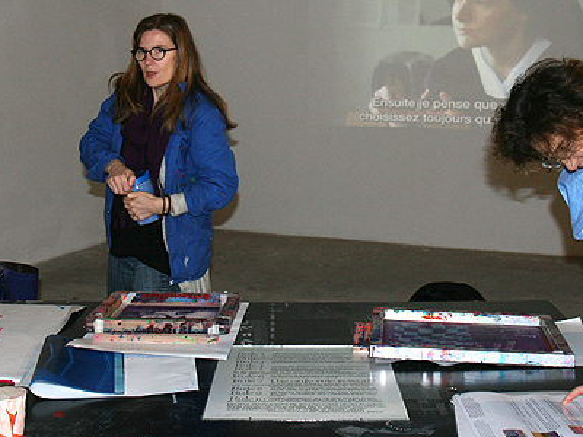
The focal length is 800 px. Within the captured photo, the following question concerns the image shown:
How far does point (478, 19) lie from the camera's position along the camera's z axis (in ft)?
18.4

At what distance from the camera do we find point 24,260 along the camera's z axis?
5.23m

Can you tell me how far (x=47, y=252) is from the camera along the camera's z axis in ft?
18.0

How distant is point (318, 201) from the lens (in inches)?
245

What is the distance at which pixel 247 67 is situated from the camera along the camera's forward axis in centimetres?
622

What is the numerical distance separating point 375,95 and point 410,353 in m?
4.46

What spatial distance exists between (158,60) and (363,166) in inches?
148

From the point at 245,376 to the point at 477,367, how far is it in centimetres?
47

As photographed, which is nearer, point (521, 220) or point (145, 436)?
point (145, 436)

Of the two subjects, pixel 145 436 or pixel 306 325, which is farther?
pixel 306 325

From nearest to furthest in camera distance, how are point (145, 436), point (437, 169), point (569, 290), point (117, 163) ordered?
point (145, 436), point (117, 163), point (569, 290), point (437, 169)

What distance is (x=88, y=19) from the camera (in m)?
5.61

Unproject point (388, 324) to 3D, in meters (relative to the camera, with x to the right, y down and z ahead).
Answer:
(0.22, 0.24, 1.84)

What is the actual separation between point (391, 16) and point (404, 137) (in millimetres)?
892

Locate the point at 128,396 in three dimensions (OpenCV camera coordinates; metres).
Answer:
(-0.30, 0.33, 1.48)

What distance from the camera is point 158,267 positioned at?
2.47 metres

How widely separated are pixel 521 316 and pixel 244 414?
0.79 meters

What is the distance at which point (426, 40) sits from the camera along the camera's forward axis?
226 inches

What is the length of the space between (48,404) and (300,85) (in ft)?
16.0

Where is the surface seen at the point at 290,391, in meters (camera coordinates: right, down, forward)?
(0.00, 0.32, 1.51)

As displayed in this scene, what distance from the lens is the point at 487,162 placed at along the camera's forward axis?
18.9 ft

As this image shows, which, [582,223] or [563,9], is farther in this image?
[563,9]

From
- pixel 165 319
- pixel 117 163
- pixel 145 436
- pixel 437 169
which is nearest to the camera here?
pixel 145 436
